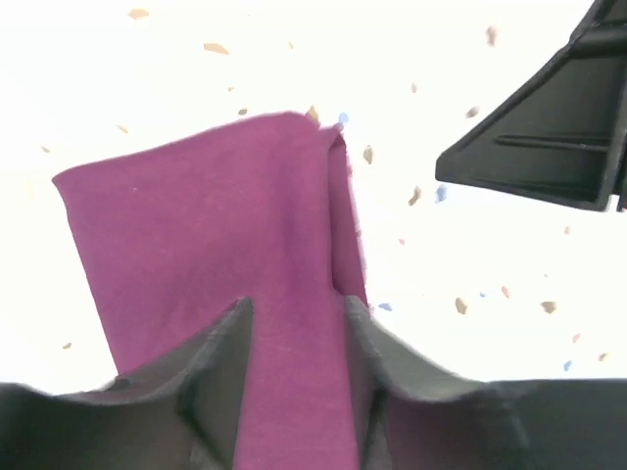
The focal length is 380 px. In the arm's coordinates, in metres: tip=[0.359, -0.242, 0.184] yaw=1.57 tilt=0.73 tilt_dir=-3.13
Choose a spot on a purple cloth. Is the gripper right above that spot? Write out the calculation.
Purple cloth: at (208, 219)
Where the gripper would land: (307, 255)
Offset right in the image ≈ -0.065 m
Offset up in the image ≈ 0.024 m
Image right, in the arm's axes = (cos(yaw), sin(yaw)) = (cos(1.57), sin(1.57)) = (0.001, 1.000)
Image up, in the arm's axes = (-sin(yaw), cos(yaw)) = (-1.000, 0.001)
Move = offset right × image right + offset up × image up = -0.065 × (0.001, 1.000) + 0.024 × (-1.000, 0.001) = (-0.024, -0.065) m
Goal = tip + move = (0.359, -0.242) + (-0.024, -0.065) = (0.335, -0.307) m
Distance to move = √((-0.024)² + (-0.065)²) = 0.069 m
Lined up (within 0.02 m)? 0.069 ≥ 0.02, so no
